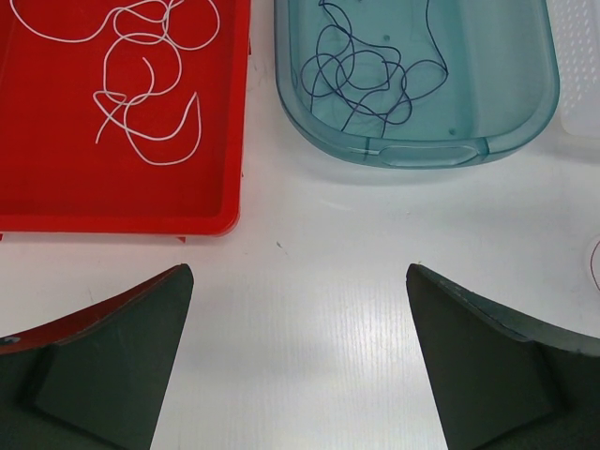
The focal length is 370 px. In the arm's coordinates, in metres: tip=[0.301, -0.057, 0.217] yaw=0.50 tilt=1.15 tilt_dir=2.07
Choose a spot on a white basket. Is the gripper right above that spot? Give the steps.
White basket: pixel (576, 18)
Where the gripper would land: (299, 306)
Offset right in the picture ≈ 0.263 m
Offset up in the picture ≈ 0.265 m
Picture right, in the arm's axes = (cos(yaw), sin(yaw)) = (cos(0.50), sin(0.50)) = (0.878, 0.479)
Picture up, in the arm's axes = (-sin(yaw), cos(yaw)) = (-0.479, 0.878)
Move = offset right * picture right + offset up * picture up = 0.263 * (0.878, 0.479) + 0.265 * (-0.479, 0.878) = (0.104, 0.359) m
New position = tip + move = (0.301, -0.057) + (0.104, 0.359) = (0.405, 0.302) m
Distance to move = sqrt(0.104^2 + 0.359^2) = 0.374 m
Lined up (within 0.02 m)? 0.374 >= 0.02, so no
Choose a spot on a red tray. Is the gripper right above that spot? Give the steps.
Red tray: pixel (63, 183)
Where the gripper would land: (299, 306)
Offset right in the picture ≈ -0.238 m
Offset up in the picture ≈ 0.119 m
Picture right, in the arm's axes = (cos(yaw), sin(yaw)) = (cos(0.50), sin(0.50)) = (0.878, 0.479)
Picture up, in the arm's axes = (-sin(yaw), cos(yaw)) = (-0.479, 0.878)
Move = offset right * picture right + offset up * picture up = -0.238 * (0.878, 0.479) + 0.119 * (-0.479, 0.878) = (-0.266, -0.010) m
New position = tip + move = (0.301, -0.057) + (-0.266, -0.010) = (0.035, -0.067) m
Distance to move = sqrt((-0.266)^2 + (-0.010)^2) = 0.266 m
Lined up (within 0.02 m)? 0.266 >= 0.02, so no
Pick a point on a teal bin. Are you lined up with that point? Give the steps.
Teal bin: pixel (390, 83)
Where the gripper would land: (299, 306)
Offset right in the picture ≈ 0.101 m
Offset up in the picture ≈ 0.242 m
Picture right, in the arm's axes = (cos(yaw), sin(yaw)) = (cos(0.50), sin(0.50)) = (0.878, 0.479)
Picture up, in the arm's axes = (-sin(yaw), cos(yaw)) = (-0.479, 0.878)
Move = offset right * picture right + offset up * picture up = 0.101 * (0.878, 0.479) + 0.242 * (-0.479, 0.878) = (-0.027, 0.261) m
New position = tip + move = (0.301, -0.057) + (-0.027, 0.261) = (0.274, 0.204) m
Distance to move = sqrt((-0.027)^2 + 0.261^2) = 0.262 m
Lined up (within 0.02 m)? 0.262 >= 0.02, so no
